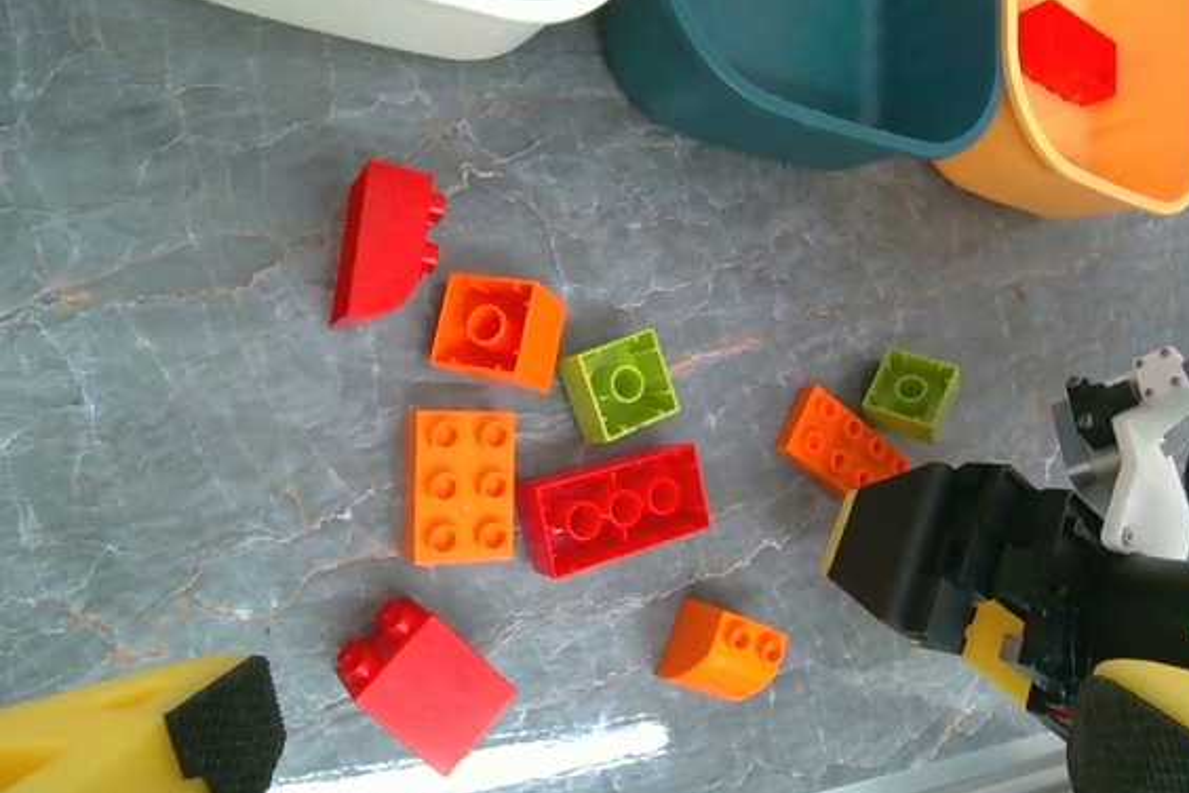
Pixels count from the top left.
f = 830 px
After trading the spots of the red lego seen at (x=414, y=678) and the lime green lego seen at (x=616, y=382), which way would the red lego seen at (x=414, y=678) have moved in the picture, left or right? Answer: Right
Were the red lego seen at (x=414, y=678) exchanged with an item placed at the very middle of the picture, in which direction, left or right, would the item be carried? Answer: Left
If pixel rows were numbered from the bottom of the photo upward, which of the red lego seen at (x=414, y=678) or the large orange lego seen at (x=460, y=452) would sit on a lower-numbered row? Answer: The red lego
